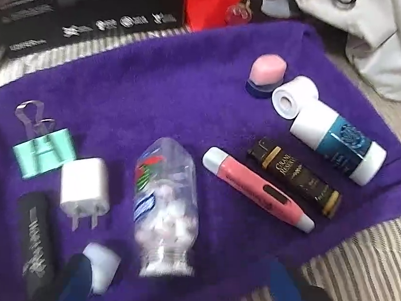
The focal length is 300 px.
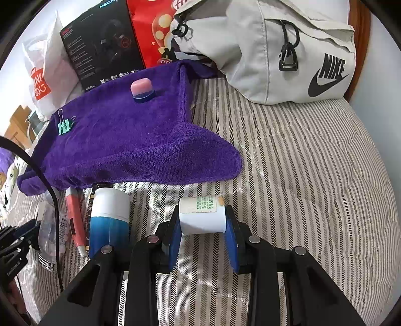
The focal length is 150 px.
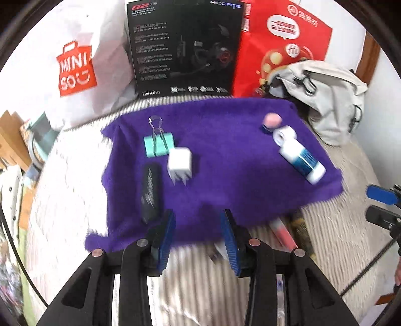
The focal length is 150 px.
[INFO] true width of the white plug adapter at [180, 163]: 3.0 cm
